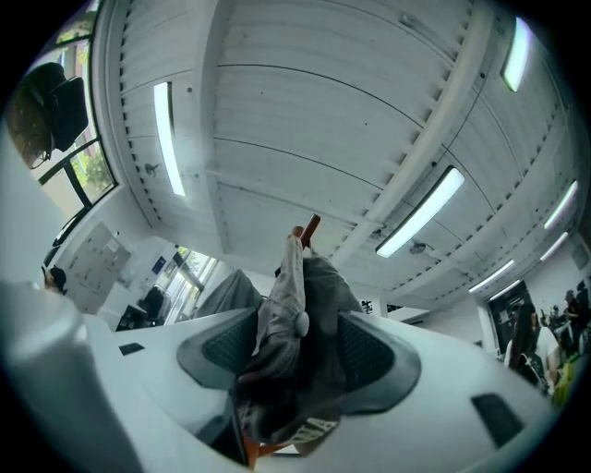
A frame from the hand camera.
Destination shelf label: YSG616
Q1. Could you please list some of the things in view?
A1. Gripper, grey fabric, ceiling lights, windows, people

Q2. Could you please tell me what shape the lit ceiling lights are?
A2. Long, narrow bars

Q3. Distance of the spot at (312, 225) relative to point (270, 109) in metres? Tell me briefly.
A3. Estimated: 1.34 metres.

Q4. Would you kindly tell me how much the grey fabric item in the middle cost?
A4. I'm sorry, but I can't tell what it cost from a photo.

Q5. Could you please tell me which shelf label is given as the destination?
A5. The destination shelf label is YSG616.

